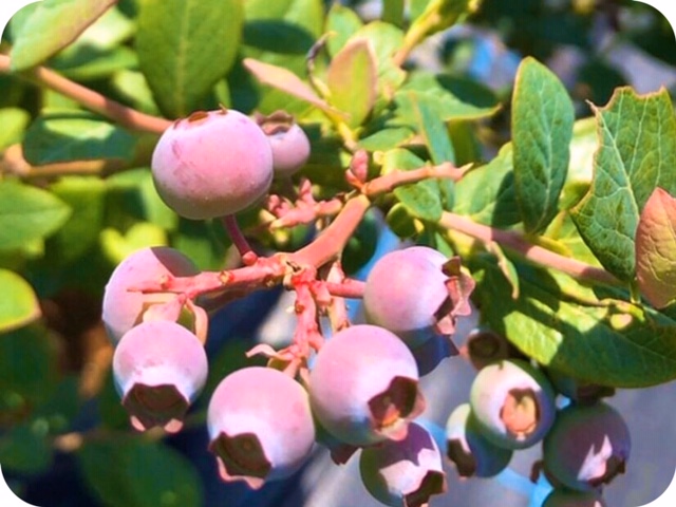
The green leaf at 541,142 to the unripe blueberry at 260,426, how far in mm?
64 mm
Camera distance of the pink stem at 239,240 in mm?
201 mm
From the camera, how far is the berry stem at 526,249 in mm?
222 mm
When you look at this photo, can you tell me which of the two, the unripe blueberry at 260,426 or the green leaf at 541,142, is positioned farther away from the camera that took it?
the green leaf
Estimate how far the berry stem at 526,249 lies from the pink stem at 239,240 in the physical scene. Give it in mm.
44 mm
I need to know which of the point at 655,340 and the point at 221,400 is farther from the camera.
the point at 655,340
